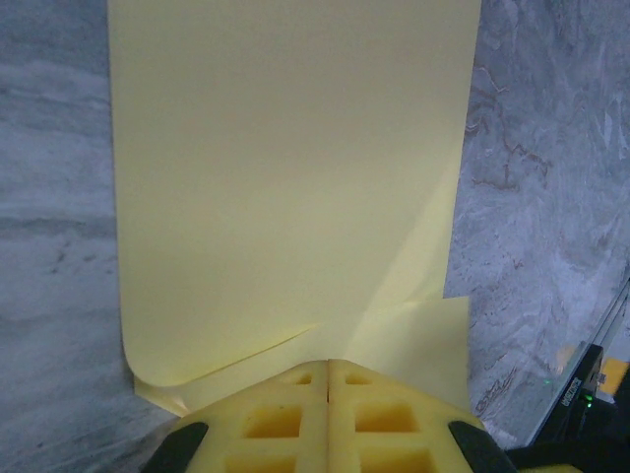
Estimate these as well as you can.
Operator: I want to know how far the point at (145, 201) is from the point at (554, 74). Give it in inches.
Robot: Around 7.6 inches
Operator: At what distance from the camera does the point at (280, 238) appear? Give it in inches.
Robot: Around 3.1 inches
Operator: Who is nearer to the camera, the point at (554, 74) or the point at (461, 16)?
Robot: The point at (461, 16)
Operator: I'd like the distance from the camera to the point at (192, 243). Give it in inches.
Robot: Around 2.6 inches
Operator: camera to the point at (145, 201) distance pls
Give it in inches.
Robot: Around 2.3 inches
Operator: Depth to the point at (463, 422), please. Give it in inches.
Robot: Around 2.5 inches
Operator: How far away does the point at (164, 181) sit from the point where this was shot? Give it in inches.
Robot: Around 2.4 inches
